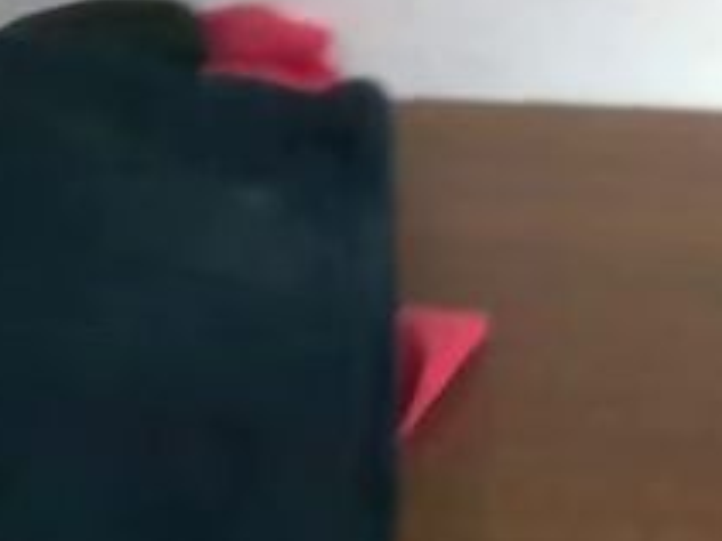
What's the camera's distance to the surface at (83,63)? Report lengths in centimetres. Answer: In this image, the depth of the surface at (83,63) is roughly 53.5 centimetres.
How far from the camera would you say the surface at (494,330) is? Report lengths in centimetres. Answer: In camera coordinates, the surface at (494,330) has a depth of 43.9 centimetres.
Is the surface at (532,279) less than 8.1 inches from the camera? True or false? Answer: false
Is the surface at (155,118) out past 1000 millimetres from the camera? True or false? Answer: false
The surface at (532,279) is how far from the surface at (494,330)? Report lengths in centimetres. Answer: The surface at (494,330) and the surface at (532,279) sit about 4.1 centimetres from each other.
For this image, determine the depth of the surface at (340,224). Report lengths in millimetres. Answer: In this image, the depth of the surface at (340,224) is roughly 445 millimetres.
